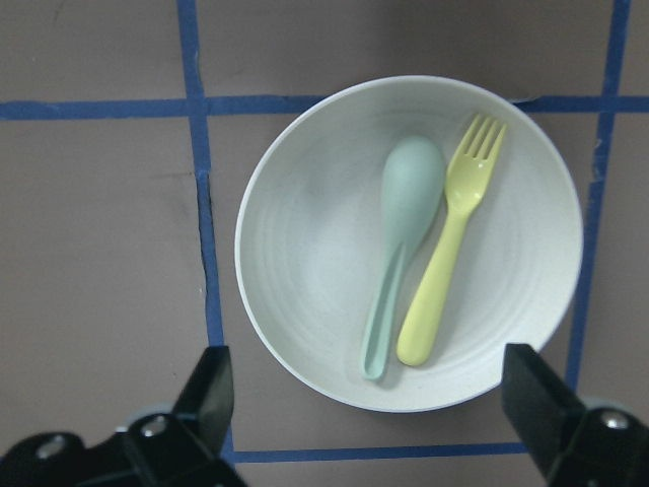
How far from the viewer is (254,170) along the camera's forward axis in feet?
0.919

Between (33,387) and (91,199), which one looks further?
(33,387)

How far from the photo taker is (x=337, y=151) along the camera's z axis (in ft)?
0.917

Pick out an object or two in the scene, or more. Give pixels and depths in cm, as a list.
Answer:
- plate [305,255]: 29.2 cm
- fork [446,255]: 28.6 cm

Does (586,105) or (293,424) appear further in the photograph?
(293,424)

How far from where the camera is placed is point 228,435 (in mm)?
331

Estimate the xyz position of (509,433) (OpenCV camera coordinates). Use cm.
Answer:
(12.7, 13.8, 34.1)

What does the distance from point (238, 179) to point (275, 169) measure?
0.029 metres

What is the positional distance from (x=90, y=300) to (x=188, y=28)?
17.4cm

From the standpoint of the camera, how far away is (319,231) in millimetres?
291

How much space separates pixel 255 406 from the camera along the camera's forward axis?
32.5cm

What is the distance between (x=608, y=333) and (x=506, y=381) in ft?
0.743

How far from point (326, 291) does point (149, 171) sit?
0.128m

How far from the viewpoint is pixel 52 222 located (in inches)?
11.12

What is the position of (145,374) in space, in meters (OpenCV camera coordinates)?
(-0.124, 0.088, 0.313)

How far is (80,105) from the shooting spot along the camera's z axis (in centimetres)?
26.5

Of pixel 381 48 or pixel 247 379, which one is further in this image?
pixel 247 379

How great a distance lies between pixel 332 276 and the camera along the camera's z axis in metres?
0.299
